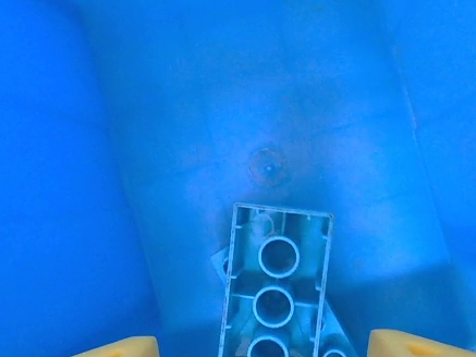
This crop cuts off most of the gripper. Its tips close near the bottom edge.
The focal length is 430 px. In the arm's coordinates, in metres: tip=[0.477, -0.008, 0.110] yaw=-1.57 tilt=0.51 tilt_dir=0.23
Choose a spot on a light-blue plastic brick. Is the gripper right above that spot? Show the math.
Light-blue plastic brick: at (273, 305)
Going straight down, the gripper lands at: (279, 309)
Error right in the image ≈ -0.002 m
Error up in the image ≈ 0.000 m
Image right, in the arm's axes = (cos(yaw), sin(yaw)) = (cos(-1.57), sin(-1.57)) = (0.001, -1.000)
Image up, in the arm's axes = (-sin(yaw), cos(yaw)) = (1.000, 0.001)
Move = error right × image right + error up × image up = -0.002 × (0.001, -1.000) + 0.000 × (1.000, 0.001) = (0.000, 0.002) m
New position = tip + move = (0.477, -0.008) + (0.000, 0.002) = (0.477, -0.006) m
Distance to move = √(0.000² + 0.002²) = 0.002 m
Lined up (within 0.02 m)? 0.002 < 0.02, so yes
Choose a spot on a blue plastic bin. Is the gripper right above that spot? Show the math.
Blue plastic bin: at (19, 148)
Going straight down, the gripper lands at: (279, 309)
Error right in the image ≈ -0.074 m
Error up in the image ≈ 0.051 m
Image right, in the arm's axes = (cos(yaw), sin(yaw)) = (cos(-1.57), sin(-1.57)) = (0.001, -1.000)
Image up, in the arm's axes = (-sin(yaw), cos(yaw)) = (1.000, 0.001)
Move = error right × image right + error up × image up = -0.074 × (0.001, -1.000) + 0.051 × (1.000, 0.001) = (0.051, 0.074) m
New position = tip + move = (0.477, -0.008) + (0.051, 0.074) = (0.528, 0.066) m
Distance to move = √(0.051² + 0.074²) = 0.090 m
Lined up (within 0.02 m)? 0.090 ≥ 0.02, so no
